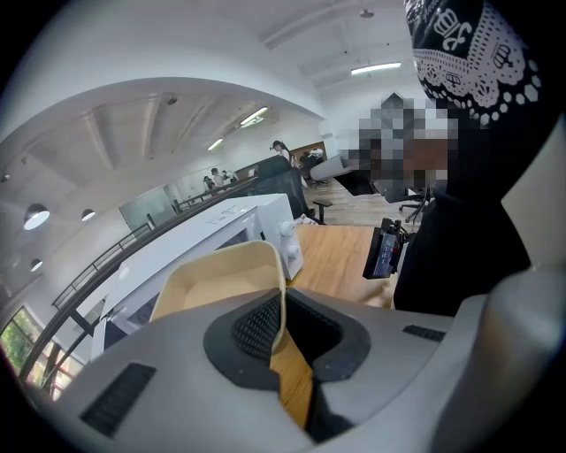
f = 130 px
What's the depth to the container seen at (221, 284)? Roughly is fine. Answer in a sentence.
The z-distance from the camera to the container seen at (221, 284) is 16 centimetres.
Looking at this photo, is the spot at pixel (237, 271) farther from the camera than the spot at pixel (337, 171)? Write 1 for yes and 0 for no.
0
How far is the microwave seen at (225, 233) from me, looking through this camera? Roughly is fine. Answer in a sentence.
From the lens, the microwave seen at (225, 233) is about 24 centimetres away.
